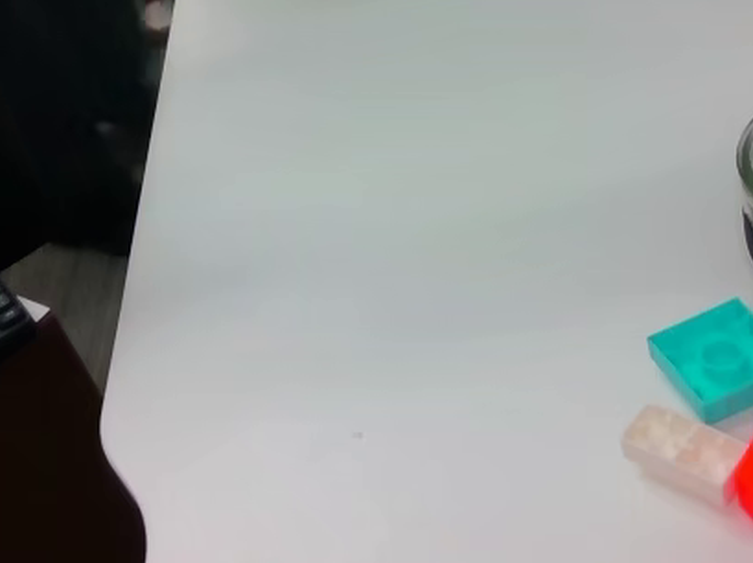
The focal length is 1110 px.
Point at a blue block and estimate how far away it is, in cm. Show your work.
Pixel: (722, 356)
Edge pixels: (703, 313), (748, 408)
Size in pixels = √((748 − 703)² + (408 − 313)²) = 105 px
Physical size ≈ 3.2 cm
Distance = focal length × physical size / size in pixels = 1110 × 3.2 / 105 = 33.8 cm
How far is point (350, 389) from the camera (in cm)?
37.7
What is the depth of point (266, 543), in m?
0.34
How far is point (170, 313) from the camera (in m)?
0.43
